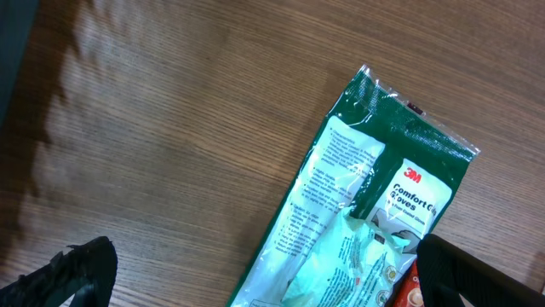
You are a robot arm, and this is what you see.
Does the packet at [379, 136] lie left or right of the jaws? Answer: Compared with the jaws, the packet at [379, 136] is off to the right.
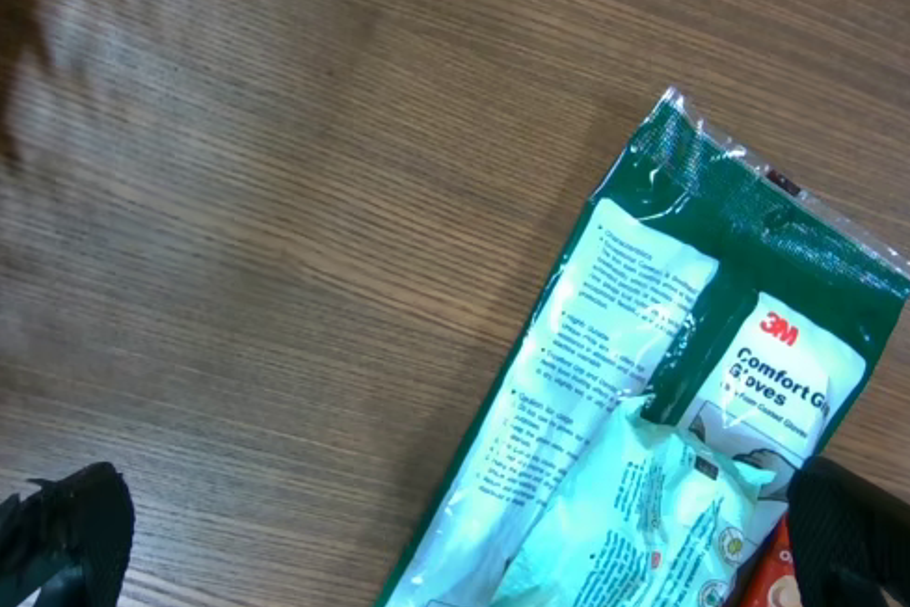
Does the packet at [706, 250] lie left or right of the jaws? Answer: Compared with the jaws, the packet at [706, 250] is off to the right.
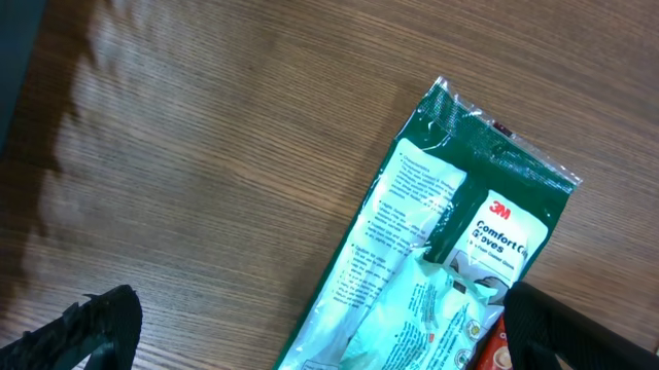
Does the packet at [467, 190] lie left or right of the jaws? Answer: Compared with the jaws, the packet at [467, 190] is off to the right.
